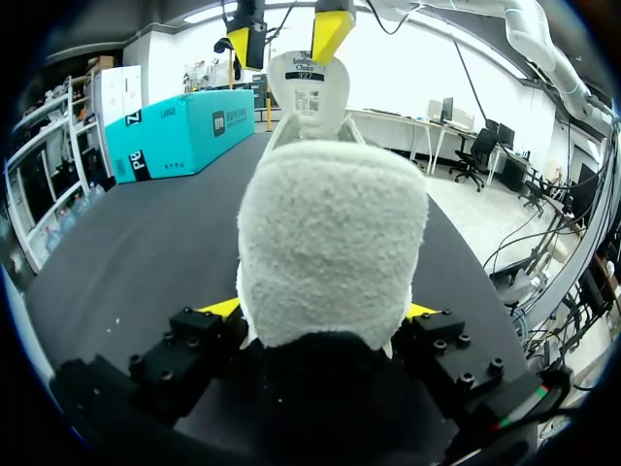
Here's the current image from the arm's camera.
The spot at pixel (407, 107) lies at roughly 2.52 metres from the camera.
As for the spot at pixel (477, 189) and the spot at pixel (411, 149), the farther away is the spot at pixel (411, 149).
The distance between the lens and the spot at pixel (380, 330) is 0.06 metres.
